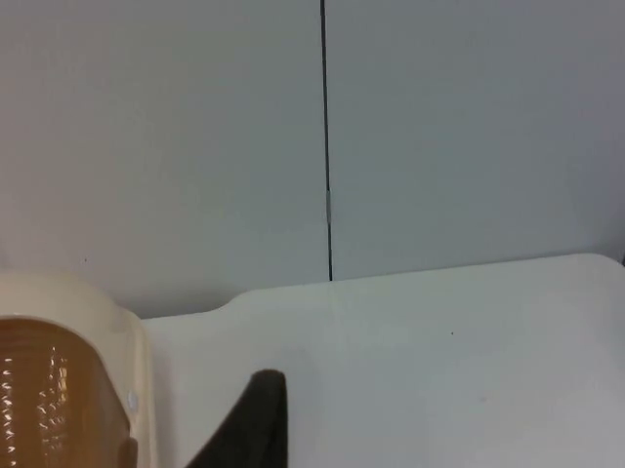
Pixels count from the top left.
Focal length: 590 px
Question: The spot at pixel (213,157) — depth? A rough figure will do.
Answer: Close to 62 cm.

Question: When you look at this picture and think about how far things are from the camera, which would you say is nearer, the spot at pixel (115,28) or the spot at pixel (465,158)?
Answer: The spot at pixel (115,28) is closer to the camera.

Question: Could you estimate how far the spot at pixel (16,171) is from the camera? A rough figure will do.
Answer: Estimated at 61 cm.

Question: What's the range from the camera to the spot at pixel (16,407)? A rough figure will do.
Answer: Around 38 cm.

